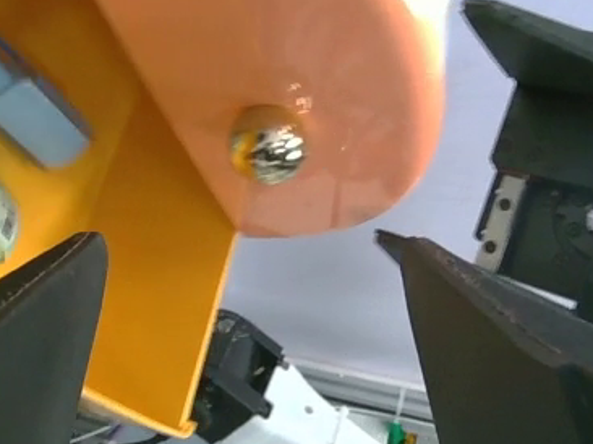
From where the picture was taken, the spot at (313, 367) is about 829 mm away.
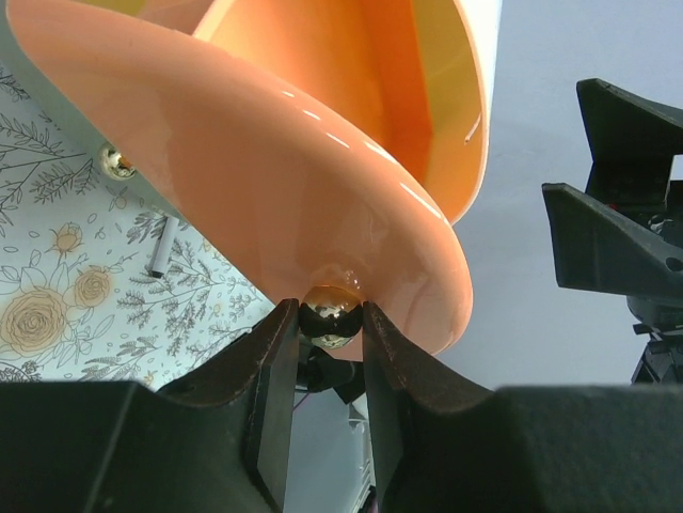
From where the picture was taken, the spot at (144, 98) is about 95 mm away.
